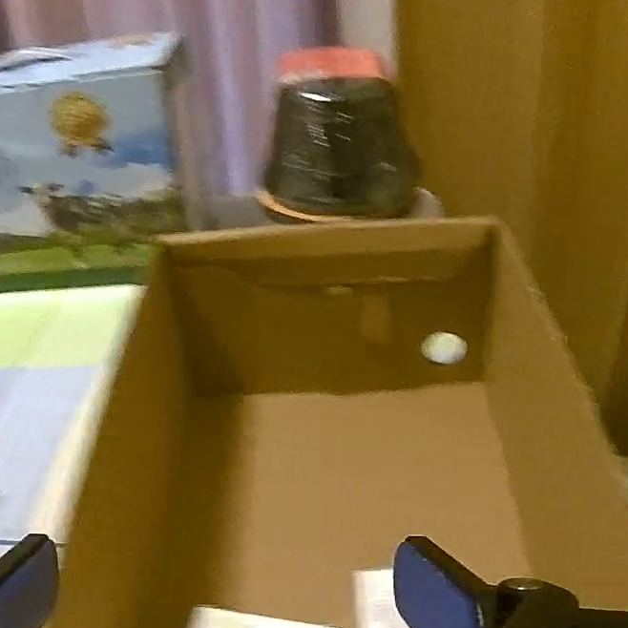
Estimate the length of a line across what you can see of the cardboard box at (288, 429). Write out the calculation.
True span ≈ 24.0 cm
Endpoints: (236, 231), (340, 627)
Apparent span = sqrt((340 - 236)^2 + (627 - 231)^2) = 409 px
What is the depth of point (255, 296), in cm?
45.7
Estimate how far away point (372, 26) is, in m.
0.793
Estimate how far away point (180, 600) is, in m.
0.385
